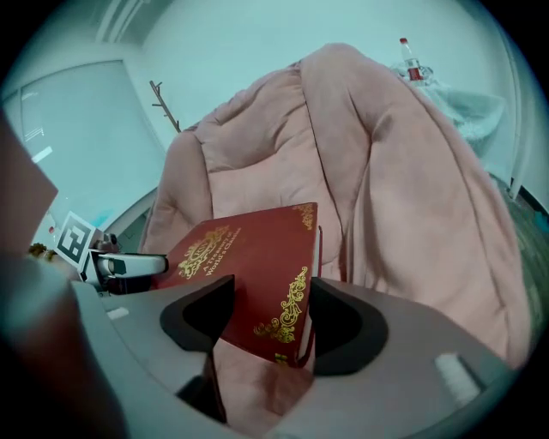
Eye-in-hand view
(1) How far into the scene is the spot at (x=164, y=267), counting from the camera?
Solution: Approx. 5.4 inches.
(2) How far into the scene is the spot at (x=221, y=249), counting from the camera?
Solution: Approx. 5.3 inches.
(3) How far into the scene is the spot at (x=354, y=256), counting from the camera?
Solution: Approx. 5.8 inches.
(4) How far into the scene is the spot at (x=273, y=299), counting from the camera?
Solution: Approx. 3.2 inches.
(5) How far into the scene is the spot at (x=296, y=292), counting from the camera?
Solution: Approx. 3.1 inches.
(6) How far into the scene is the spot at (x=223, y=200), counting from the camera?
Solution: Approx. 14.5 inches.
